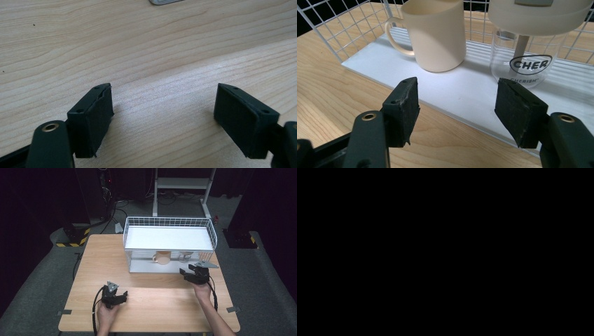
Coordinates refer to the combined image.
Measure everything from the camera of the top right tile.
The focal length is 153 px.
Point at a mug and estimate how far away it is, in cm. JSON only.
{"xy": [435, 33], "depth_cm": 18.9}
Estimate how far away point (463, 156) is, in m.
0.168
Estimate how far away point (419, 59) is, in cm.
23.2
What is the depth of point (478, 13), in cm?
39.6
